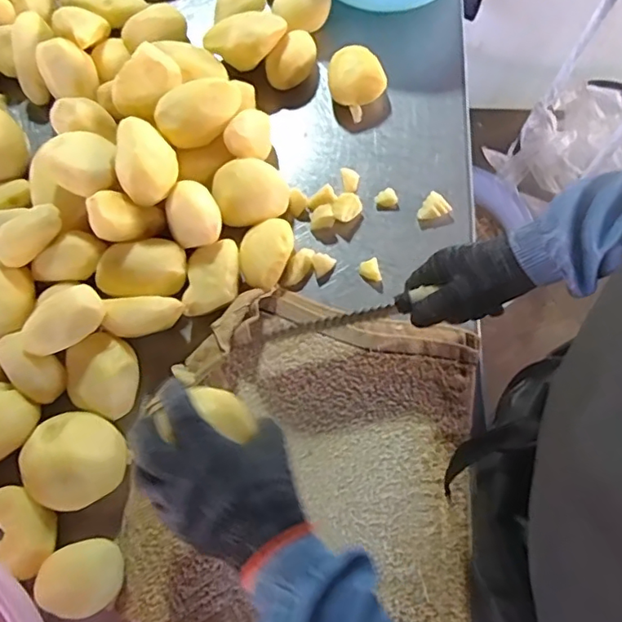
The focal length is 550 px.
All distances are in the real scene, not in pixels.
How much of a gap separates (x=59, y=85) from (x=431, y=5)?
47.1 centimetres

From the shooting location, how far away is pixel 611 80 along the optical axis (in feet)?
4.700

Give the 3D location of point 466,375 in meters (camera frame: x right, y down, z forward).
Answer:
(0.156, 0.065, 0.550)

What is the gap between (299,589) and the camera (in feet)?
1.118

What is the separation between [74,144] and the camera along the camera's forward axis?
0.556 metres

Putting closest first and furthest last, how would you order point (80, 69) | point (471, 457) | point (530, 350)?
1. point (471, 457)
2. point (80, 69)
3. point (530, 350)

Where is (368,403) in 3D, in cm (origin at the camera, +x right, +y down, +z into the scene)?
(5.7, 9.1, 54.0)

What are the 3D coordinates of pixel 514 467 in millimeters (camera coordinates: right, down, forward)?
(144, 110, 387)

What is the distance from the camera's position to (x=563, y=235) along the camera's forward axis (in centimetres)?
42.9

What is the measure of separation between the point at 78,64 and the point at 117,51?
0.247 ft

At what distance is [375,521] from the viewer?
50.2 centimetres

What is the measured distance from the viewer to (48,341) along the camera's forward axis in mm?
503

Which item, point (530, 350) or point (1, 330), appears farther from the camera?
point (530, 350)

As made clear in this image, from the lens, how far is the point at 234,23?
644 mm

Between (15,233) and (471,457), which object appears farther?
(15,233)

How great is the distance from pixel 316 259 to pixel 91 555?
34.7 cm

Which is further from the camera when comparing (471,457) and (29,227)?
(29,227)

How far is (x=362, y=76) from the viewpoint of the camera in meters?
0.626

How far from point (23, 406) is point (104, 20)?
1.514ft

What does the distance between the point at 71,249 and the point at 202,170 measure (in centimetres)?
16.0

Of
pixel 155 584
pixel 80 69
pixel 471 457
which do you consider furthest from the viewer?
pixel 80 69

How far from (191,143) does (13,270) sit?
224mm

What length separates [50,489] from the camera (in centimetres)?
46.7
